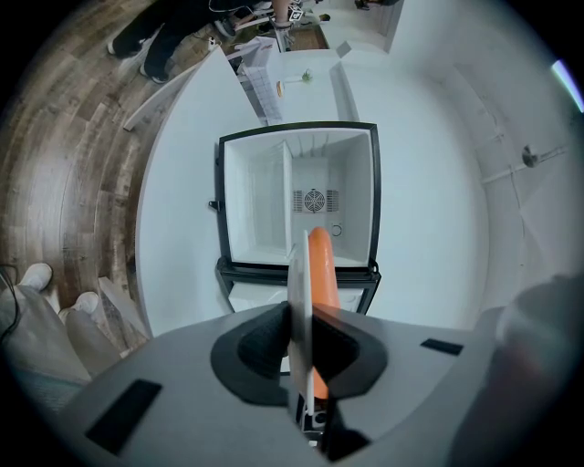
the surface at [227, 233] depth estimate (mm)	408
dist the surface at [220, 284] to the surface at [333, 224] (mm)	486
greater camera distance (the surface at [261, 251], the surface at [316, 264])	surface at [261, 251]
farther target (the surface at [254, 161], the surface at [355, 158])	surface at [254, 161]
